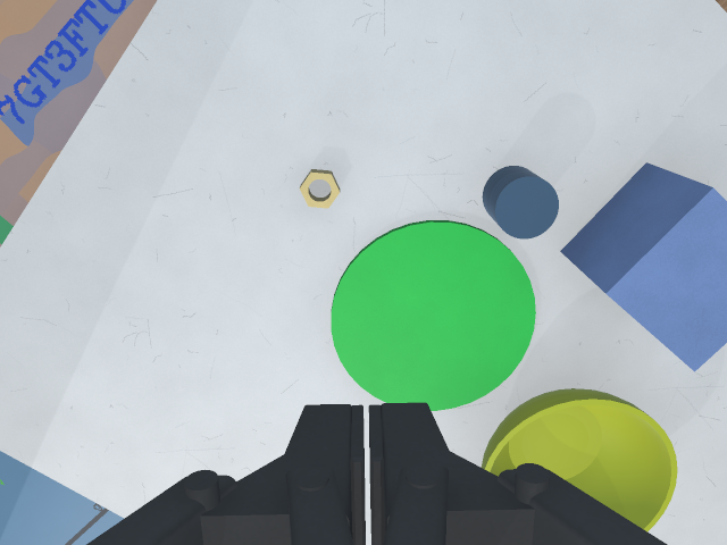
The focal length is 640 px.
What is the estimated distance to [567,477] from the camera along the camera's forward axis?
13.92 inches

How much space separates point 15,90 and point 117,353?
0.132 m

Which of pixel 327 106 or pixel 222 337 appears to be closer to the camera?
pixel 327 106

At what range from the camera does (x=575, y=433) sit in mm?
344

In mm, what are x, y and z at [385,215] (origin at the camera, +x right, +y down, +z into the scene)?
(11, -27, 304)

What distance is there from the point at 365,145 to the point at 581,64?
0.339ft

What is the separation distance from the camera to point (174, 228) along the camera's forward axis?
0.303 meters

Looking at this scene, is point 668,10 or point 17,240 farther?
point 17,240

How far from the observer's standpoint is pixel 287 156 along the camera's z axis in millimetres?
293

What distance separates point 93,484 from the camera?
34.9 cm

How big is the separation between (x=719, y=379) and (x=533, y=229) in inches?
5.99

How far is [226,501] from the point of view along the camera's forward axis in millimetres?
88

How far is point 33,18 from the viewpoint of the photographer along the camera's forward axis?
0.893ft

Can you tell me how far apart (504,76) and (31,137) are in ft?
0.706

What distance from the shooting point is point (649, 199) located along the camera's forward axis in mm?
278

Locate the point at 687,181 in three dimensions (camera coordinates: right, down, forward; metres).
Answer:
(0.135, -0.038, 0.263)
